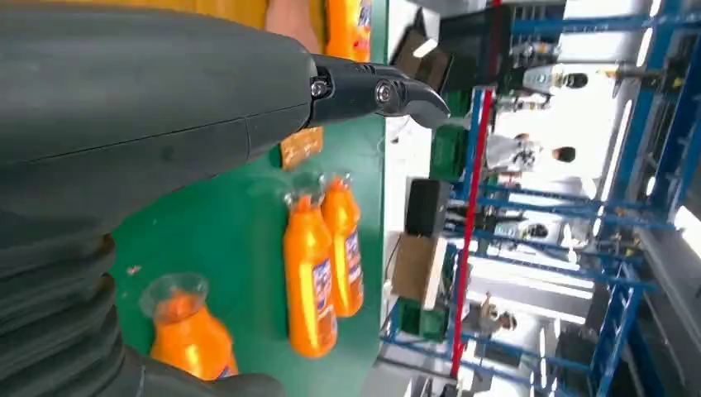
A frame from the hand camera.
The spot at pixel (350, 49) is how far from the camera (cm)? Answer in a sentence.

The camera is 55.7 cm from the spot at pixel (350, 49).

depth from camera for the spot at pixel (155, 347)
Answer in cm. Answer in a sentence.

The camera is 35.4 cm from the spot at pixel (155, 347).

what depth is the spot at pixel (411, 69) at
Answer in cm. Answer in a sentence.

The camera is 85.6 cm from the spot at pixel (411, 69).

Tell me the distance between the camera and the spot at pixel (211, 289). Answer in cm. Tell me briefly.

About 43.8 cm from the camera.

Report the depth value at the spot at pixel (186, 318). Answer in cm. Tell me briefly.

About 35.3 cm.

